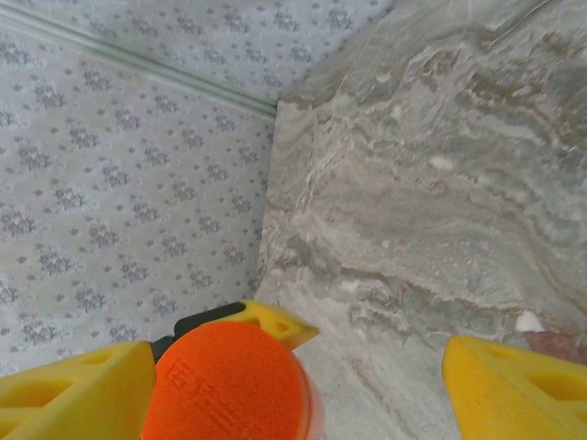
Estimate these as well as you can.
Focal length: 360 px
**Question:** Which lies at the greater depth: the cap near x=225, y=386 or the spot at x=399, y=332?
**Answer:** the spot at x=399, y=332

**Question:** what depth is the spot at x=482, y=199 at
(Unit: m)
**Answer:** ~0.337 m

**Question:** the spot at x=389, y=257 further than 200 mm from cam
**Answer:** yep

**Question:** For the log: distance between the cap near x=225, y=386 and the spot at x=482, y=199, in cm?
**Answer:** ~31.3 cm

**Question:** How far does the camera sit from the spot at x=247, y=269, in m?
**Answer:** ~0.797 m

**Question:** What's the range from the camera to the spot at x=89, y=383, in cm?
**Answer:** ~6.8 cm

